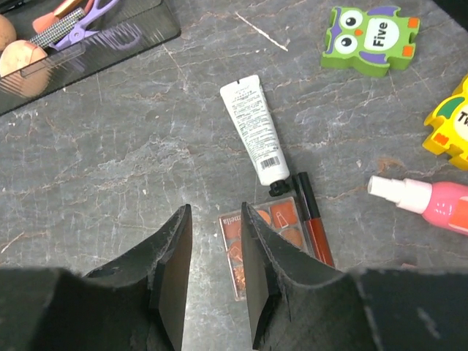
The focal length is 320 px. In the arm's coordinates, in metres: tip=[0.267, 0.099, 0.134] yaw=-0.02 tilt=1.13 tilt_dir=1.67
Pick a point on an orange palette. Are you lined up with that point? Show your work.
Orange palette: at (278, 212)
Spot straight below the gripper: (253, 228)
Offset right in the picture ≈ 0.022 m
Offset up in the picture ≈ 0.011 m
Picture right, in the arm's axes = (cos(yaw), sin(yaw)) = (cos(-0.02), sin(-0.02)) = (1.000, -0.020)
Picture up, in the arm's axes = (-sin(yaw), cos(yaw)) = (0.020, 1.000)
Move = offset right × picture right + offset up × picture up = 0.022 × (1.000, -0.020) + 0.011 × (0.020, 1.000) = (0.022, 0.011) m
New position = tip + move = (0.267, 0.099) + (0.022, 0.011) = (0.289, 0.110) m
Distance to move = √(0.022² + 0.011²) = 0.025 m
Lined up (within 0.02 m)? 0.025 ≥ 0.02, so no
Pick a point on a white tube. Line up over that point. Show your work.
White tube: at (243, 96)
Spot straight below the gripper: (253, 228)
Offset right in the picture ≈ -0.005 m
Offset up in the picture ≈ 0.116 m
Picture right, in the arm's axes = (cos(yaw), sin(yaw)) = (cos(-0.02), sin(-0.02)) = (1.000, -0.020)
Picture up, in the arm's axes = (-sin(yaw), cos(yaw)) = (0.020, 1.000)
Move = offset right × picture right + offset up × picture up = -0.005 × (1.000, -0.020) + 0.116 × (0.020, 1.000) = (-0.003, 0.116) m
New position = tip + move = (0.267, 0.099) + (-0.003, 0.116) = (0.264, 0.215) m
Distance to move = √((-0.003)² + 0.116²) = 0.116 m
Lined up to begin with (within 0.02 m)? 0.116 ≥ 0.02, so no
